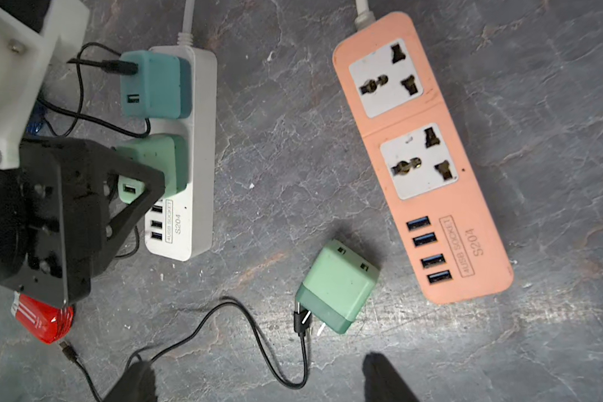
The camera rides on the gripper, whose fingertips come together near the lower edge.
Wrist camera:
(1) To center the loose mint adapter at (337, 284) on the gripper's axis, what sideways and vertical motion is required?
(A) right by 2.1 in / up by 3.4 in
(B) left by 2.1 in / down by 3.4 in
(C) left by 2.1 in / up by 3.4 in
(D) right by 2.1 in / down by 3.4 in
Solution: D
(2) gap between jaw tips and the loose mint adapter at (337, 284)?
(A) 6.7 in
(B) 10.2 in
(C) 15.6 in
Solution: A
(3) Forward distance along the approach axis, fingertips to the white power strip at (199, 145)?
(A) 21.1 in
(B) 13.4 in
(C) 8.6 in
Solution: C
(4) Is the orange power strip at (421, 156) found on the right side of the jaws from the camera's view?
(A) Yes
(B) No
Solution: A
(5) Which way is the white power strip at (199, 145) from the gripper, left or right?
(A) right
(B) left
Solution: B
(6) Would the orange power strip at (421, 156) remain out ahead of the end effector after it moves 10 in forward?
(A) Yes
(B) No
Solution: B
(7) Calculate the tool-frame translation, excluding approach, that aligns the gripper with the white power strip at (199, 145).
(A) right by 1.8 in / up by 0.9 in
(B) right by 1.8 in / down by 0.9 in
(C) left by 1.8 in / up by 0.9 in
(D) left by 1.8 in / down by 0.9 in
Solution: D
